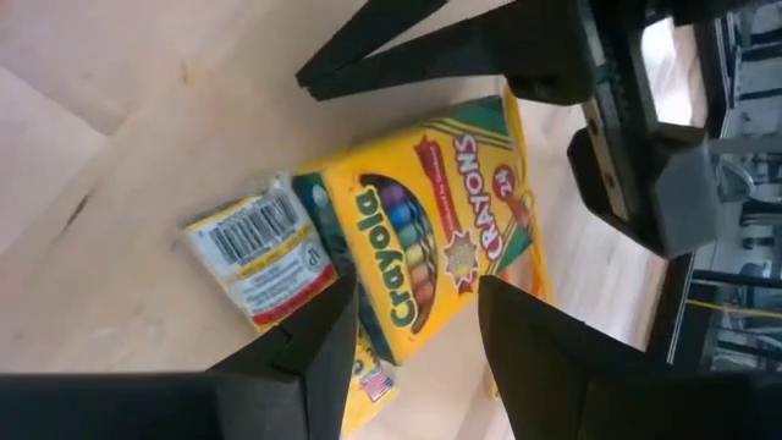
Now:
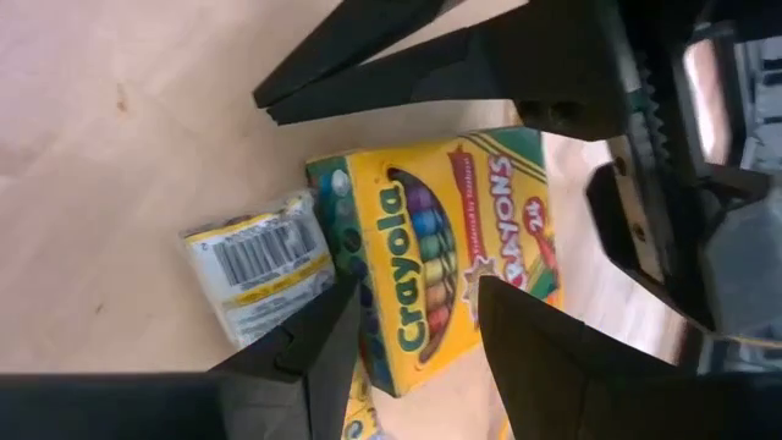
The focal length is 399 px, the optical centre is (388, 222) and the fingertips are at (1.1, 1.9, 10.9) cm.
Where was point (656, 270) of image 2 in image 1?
[623, 210]
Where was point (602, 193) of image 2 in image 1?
[582, 152]
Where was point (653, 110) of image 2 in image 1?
[616, 80]
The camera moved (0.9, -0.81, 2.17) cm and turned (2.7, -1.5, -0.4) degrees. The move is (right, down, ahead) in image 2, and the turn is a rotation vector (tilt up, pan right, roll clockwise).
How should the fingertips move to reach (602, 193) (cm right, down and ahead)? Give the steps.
Same point in image 1: (582, 152)
Lens distortion: small, but the shift is too small to rely on once the turn is undone
Depth by eye ≈ 13.0 cm
Right of the camera = (x − centre x) × depth ÷ focal length = (602 − 388) × 13.0 ÷ 399 = 7.0 cm
Down from the camera = (y − centre y) × depth ÷ focal length = (193 − 222) × 13.0 ÷ 399 = -0.9 cm
Offset = (right, down, depth) − fingertips = (7.0, -0.9, 13.0) − (1.1, 1.9, 10.9) = (5.9, -2.8, 2.1) cm
Would the fingertips close on that exact spot? no
